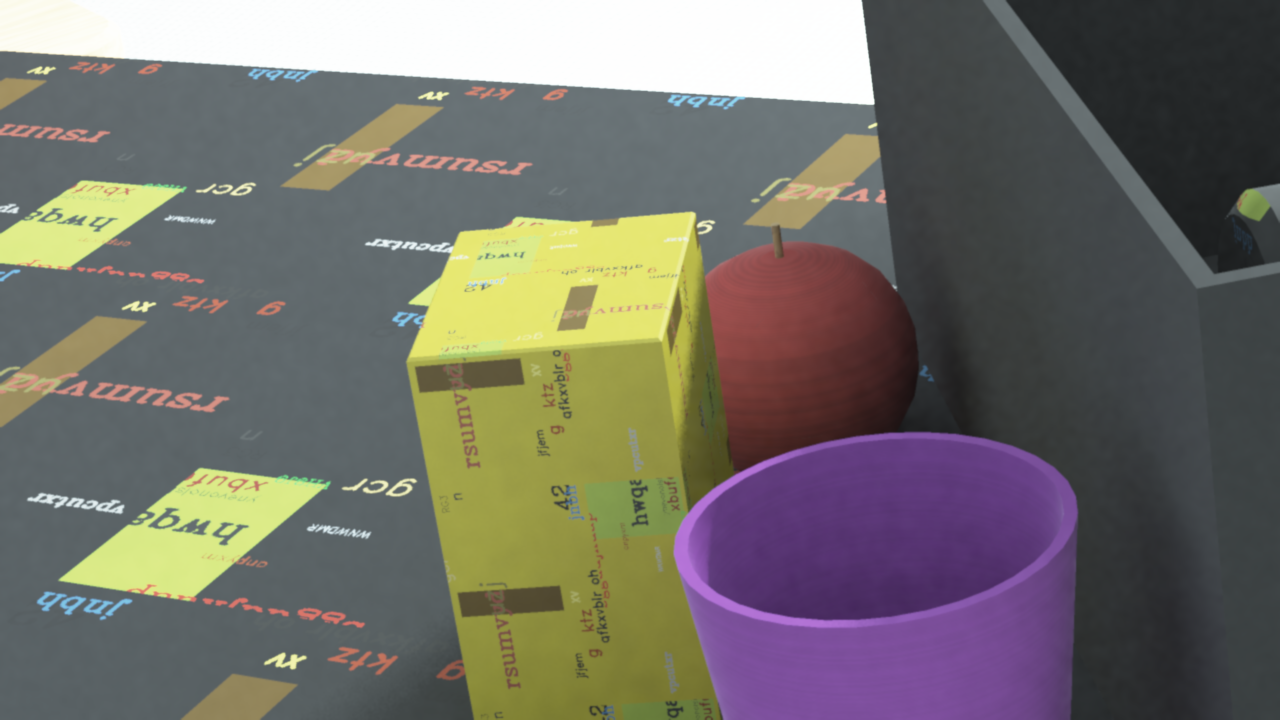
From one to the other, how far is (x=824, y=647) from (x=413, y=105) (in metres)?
0.66

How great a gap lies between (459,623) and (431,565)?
0.453 ft

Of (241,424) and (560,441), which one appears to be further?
(241,424)

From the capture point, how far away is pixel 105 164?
1354 mm

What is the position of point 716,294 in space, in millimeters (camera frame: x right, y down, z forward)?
(22, -19, 1007)

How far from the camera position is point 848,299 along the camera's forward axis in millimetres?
998

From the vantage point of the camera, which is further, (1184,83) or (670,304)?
(1184,83)

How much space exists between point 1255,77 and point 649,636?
336 mm

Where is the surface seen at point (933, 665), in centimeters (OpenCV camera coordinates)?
(6.1, 6.4, 73.3)

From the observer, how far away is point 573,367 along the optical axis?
2.766 ft

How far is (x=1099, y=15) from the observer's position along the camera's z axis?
1086 mm

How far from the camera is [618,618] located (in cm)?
87.2

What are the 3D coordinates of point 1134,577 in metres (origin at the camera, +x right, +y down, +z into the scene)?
(0.116, 0.051, 0.827)

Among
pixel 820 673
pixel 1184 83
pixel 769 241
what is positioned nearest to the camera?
pixel 820 673

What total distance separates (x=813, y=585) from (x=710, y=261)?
1.261ft

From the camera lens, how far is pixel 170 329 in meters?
1.20

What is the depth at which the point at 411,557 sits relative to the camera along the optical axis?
1.02 meters

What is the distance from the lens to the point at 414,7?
378.8 cm

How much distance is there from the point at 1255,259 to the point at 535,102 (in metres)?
0.45

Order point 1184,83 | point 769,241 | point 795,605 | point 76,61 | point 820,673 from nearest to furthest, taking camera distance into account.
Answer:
point 820,673 → point 795,605 → point 1184,83 → point 769,241 → point 76,61

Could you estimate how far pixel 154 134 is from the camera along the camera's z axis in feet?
4.51

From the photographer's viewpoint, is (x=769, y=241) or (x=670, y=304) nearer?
(x=670, y=304)

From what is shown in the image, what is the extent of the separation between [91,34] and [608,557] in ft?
5.22
